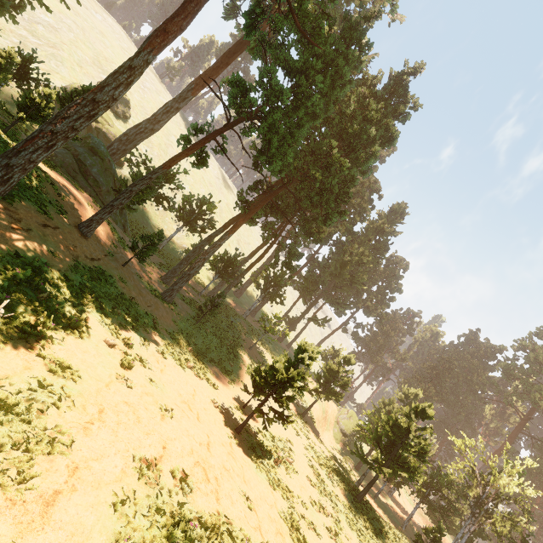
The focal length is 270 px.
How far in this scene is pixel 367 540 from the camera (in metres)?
16.3

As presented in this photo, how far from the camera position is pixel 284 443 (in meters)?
18.7

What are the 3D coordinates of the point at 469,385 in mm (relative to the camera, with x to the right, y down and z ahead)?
(44344, 25485, 61021)

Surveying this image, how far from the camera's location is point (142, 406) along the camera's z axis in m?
8.97

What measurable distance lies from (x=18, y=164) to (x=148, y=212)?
29706mm

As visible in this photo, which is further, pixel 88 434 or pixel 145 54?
pixel 145 54

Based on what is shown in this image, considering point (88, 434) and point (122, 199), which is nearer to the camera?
point (88, 434)

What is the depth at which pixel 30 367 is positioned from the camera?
6.93 m

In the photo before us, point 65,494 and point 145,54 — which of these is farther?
point 145,54

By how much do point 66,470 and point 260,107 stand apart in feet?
69.3

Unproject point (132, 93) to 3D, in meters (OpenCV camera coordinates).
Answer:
(-27.27, -34.92, 53.39)

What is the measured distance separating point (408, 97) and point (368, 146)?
507 centimetres

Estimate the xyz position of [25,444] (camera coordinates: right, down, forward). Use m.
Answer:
(-4.74, 3.34, 5.24)

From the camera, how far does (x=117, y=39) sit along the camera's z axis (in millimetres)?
64084

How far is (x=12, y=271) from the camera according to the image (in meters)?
9.20

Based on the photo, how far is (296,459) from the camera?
17.9 m

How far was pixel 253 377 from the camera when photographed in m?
15.3

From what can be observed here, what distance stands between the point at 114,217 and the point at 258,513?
88.0ft

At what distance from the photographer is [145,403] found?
30.3 feet

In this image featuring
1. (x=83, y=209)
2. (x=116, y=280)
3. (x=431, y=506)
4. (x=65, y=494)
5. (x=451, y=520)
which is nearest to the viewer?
(x=65, y=494)

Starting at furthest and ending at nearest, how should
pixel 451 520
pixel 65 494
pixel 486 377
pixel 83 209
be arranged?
pixel 486 377 → pixel 451 520 → pixel 83 209 → pixel 65 494

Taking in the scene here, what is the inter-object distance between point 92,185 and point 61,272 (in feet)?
54.0

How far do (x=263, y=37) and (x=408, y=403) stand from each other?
1785 inches
